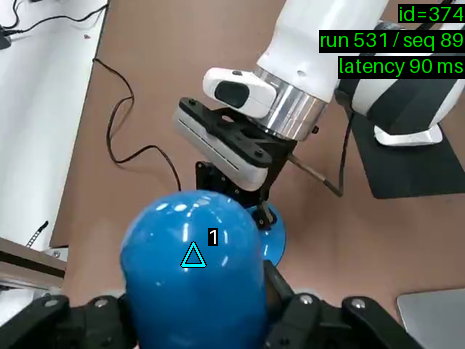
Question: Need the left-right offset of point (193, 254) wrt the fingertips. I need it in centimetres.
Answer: left by 0.4 cm

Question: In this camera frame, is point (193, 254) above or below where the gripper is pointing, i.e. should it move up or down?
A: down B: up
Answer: B

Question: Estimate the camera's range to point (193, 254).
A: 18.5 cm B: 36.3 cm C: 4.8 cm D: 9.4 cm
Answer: D

